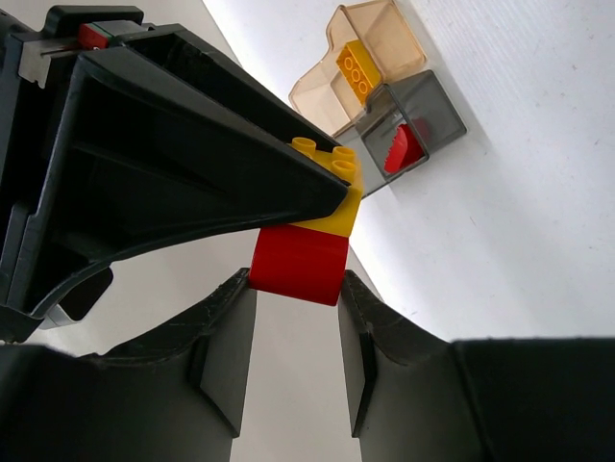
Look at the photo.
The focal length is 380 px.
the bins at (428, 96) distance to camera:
35 cm.
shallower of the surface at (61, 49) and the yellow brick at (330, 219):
The surface at (61, 49).
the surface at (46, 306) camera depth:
13 cm.
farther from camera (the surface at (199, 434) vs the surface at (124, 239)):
The surface at (124, 239).
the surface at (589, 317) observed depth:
35 cm.
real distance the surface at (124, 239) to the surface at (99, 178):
2 cm.
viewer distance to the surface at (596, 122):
27 cm.
